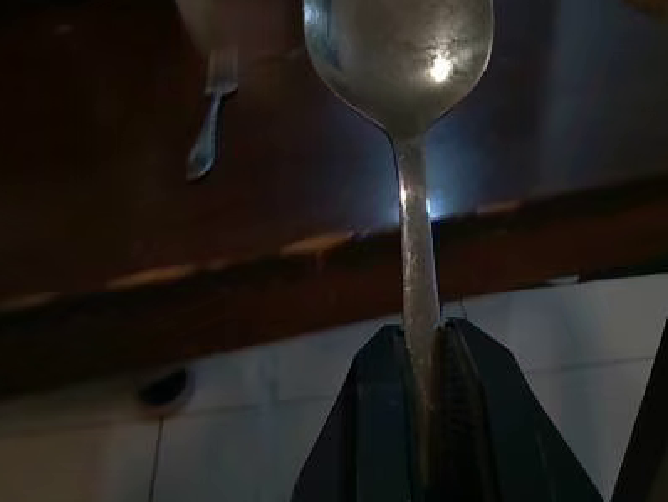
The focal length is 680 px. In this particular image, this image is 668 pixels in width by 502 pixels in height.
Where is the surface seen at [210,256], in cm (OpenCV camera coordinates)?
(-5.5, 0.2, 30.5)

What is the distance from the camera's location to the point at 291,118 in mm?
410

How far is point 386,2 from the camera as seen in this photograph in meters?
0.13

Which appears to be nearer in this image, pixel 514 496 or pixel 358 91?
pixel 514 496

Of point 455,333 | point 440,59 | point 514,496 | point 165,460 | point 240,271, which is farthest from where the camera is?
point 165,460

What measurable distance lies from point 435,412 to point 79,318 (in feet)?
0.81

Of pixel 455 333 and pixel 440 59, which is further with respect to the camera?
pixel 440 59

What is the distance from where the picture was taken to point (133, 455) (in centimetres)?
101.6

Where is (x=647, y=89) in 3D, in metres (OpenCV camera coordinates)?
(0.190, -0.098, 0.411)

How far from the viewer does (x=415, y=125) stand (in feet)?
0.45

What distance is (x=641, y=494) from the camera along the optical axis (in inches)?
22.79

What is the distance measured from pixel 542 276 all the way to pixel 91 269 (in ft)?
0.76

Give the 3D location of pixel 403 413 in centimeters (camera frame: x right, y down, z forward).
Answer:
(0.8, 1.9, 8.1)

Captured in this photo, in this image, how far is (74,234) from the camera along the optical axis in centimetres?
32.6

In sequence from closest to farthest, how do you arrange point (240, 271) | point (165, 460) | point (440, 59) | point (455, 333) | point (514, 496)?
point (514, 496)
point (455, 333)
point (440, 59)
point (240, 271)
point (165, 460)

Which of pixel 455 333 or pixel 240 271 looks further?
pixel 240 271

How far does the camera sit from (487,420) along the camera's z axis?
78 mm

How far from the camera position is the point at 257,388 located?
110.5cm

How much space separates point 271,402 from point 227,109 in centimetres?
73.3

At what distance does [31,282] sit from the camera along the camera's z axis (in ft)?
0.98

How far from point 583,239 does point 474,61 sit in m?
0.24

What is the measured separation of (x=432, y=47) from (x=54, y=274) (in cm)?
22.5
